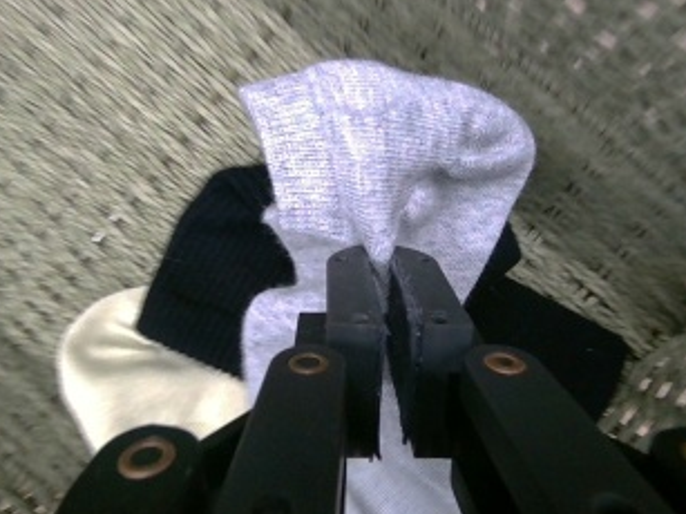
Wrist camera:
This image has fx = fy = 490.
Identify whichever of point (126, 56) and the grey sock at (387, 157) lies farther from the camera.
point (126, 56)
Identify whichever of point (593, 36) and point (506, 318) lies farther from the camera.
point (506, 318)
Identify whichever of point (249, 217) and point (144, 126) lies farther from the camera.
point (144, 126)
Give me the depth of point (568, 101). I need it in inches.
7.0
